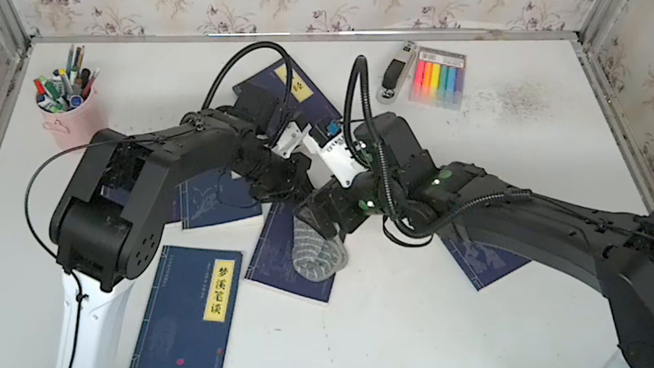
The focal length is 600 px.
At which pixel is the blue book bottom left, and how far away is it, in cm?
(184, 329), 85.3 cm
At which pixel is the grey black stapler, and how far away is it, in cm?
(393, 75), 110.4 cm
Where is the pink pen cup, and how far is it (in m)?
(70, 100), 0.987 m
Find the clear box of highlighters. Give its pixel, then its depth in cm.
(437, 75), 116.3 cm
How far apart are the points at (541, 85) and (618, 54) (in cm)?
19.1
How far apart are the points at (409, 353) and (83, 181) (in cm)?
52.7
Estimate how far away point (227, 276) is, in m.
0.90
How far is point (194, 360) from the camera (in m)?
0.82
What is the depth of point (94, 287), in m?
0.58
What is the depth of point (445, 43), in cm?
126.3
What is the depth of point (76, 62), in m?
1.01
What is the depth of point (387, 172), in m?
0.69
